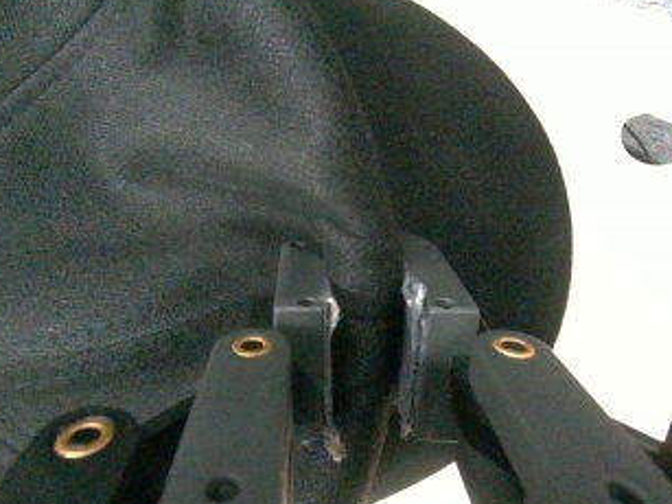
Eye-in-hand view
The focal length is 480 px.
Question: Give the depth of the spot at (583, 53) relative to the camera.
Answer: 40.3cm.

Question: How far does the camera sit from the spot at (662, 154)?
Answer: 38.2cm.

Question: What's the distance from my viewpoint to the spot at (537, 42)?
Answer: 41.1cm.

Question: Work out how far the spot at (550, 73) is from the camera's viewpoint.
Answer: 40.4cm.

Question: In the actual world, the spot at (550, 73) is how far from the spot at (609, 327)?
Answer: 21.0cm.

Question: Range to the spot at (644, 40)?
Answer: 39.9cm.

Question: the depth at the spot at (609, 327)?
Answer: 37.1cm.

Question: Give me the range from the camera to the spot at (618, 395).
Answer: 36.5cm.

